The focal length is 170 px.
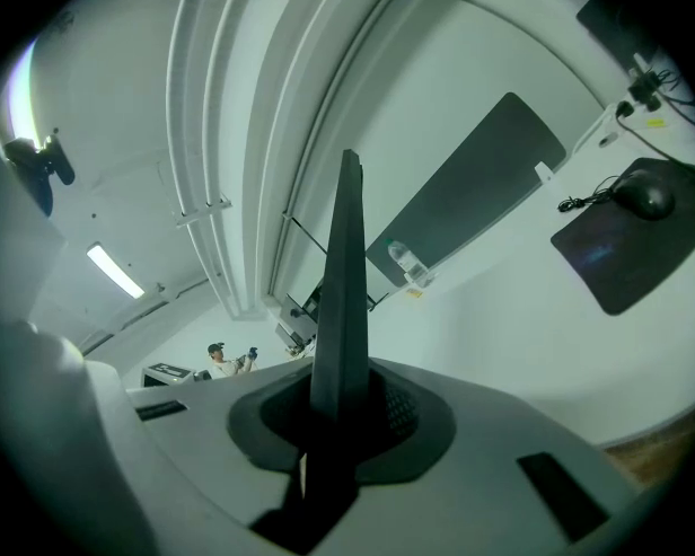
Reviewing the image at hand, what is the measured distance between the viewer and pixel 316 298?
6.361ft

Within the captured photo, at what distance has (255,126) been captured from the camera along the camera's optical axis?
747mm

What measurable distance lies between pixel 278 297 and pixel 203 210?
1.97m

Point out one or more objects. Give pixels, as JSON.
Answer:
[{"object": "mouse", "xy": [647, 194]}]

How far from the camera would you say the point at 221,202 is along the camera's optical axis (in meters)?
1.05

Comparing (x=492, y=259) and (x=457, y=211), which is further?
(x=457, y=211)

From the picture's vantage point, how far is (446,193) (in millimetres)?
464

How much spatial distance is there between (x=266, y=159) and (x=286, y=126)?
0.943 feet

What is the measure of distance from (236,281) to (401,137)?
9.341ft

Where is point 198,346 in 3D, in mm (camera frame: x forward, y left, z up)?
(2406, 2710, -1269)

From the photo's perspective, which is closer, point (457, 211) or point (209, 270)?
point (457, 211)

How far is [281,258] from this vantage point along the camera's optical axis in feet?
6.42

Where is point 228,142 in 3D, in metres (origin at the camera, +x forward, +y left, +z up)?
(0.897, 0.883, 0.991)

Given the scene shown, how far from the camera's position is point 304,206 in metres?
1.28

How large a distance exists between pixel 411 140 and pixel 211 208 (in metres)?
1.34

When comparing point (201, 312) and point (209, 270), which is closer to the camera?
point (209, 270)

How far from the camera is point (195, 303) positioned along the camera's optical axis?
8.905 feet

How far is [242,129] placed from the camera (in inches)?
29.80
